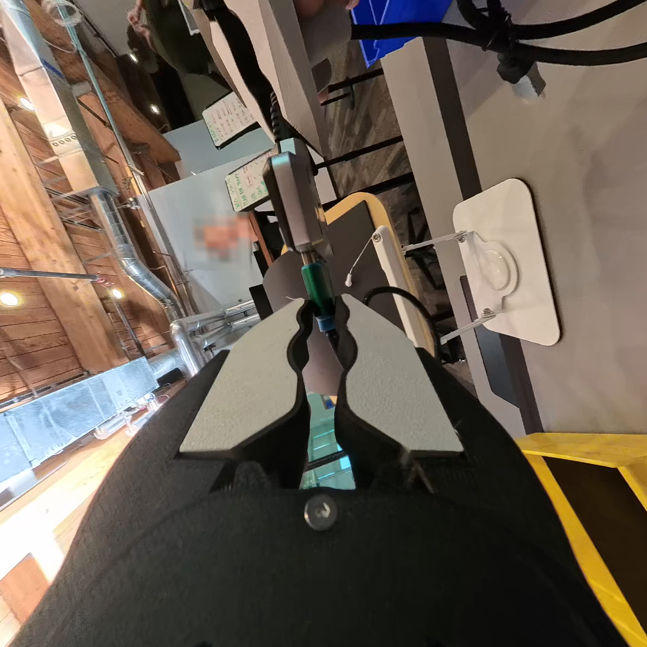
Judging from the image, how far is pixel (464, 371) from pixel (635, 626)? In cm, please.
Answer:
222.6 centimeters
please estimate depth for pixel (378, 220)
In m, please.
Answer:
0.370 meters
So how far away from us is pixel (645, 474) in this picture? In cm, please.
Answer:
22.6 centimeters
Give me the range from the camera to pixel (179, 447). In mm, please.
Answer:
64 millimeters
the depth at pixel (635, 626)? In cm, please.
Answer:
30.3 centimeters
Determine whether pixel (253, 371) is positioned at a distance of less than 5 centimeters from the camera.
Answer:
nope
